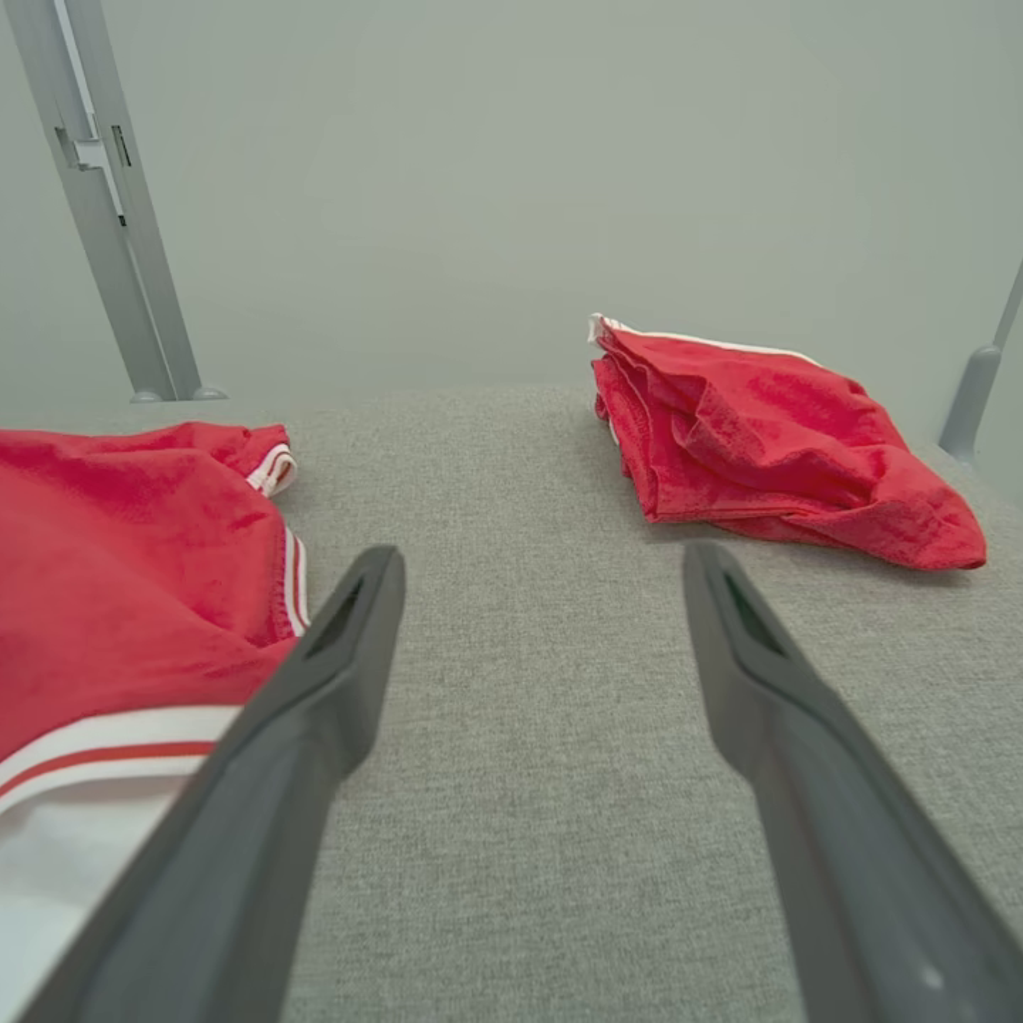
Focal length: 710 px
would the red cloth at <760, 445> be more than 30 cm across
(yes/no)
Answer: No
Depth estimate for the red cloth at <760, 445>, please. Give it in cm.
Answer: 29.5 cm
